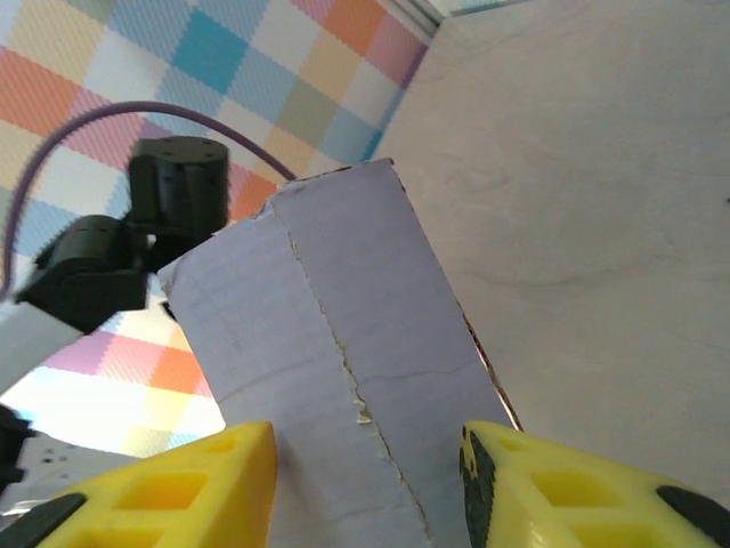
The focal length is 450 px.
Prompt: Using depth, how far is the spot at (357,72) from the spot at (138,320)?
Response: Somewhere around 0.571 m.

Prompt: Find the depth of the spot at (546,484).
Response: It's about 0.071 m away.

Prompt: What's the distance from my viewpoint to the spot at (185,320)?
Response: 0.107 m, roughly.

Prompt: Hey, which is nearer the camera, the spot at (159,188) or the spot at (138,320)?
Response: That's the spot at (159,188).

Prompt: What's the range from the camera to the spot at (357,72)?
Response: 0.776 m or so.

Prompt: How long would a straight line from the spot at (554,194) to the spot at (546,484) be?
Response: Around 0.434 m, point to point.

